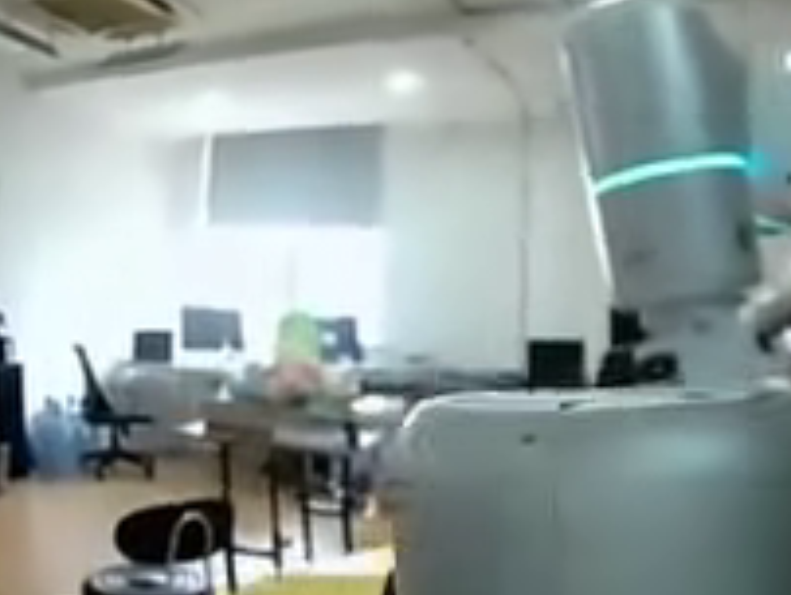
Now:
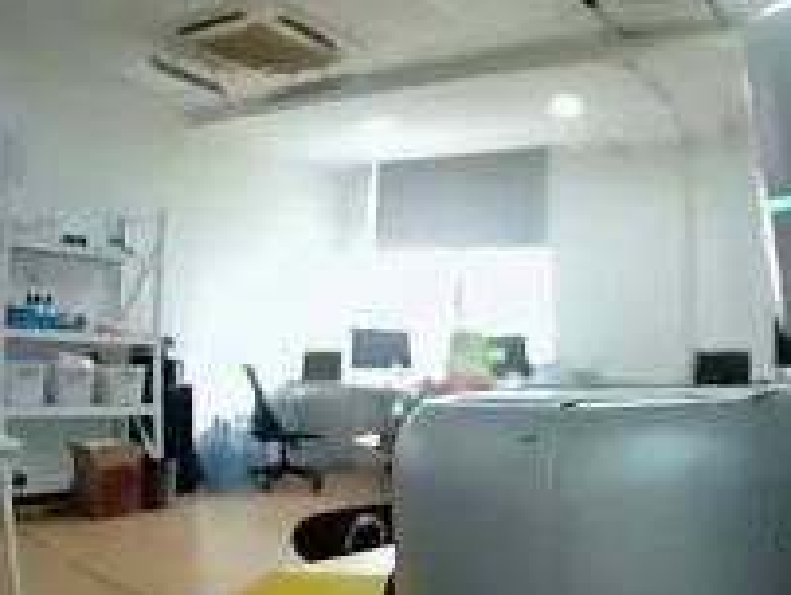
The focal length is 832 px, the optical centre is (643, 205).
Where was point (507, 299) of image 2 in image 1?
[338, 280]
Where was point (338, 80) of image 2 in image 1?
[175, 46]
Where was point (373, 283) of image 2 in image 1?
[205, 260]
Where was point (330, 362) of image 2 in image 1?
[162, 342]
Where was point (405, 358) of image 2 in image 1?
[236, 339]
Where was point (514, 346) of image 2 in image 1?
[345, 329]
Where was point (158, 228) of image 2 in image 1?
out of view
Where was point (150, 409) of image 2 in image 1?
out of view
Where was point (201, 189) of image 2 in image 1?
[33, 158]
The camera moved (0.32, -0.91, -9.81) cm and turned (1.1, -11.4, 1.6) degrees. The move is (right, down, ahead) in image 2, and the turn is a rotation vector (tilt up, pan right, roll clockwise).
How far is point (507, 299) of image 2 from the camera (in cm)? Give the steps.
Match in image 1: (338, 280)
Lens distortion: too large to triangulate
Estimated depth: about 526.5 cm
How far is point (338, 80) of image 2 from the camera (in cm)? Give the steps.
Match in image 1: (175, 46)
Lens distortion: too large to triangulate
Estimated depth: about 477.7 cm
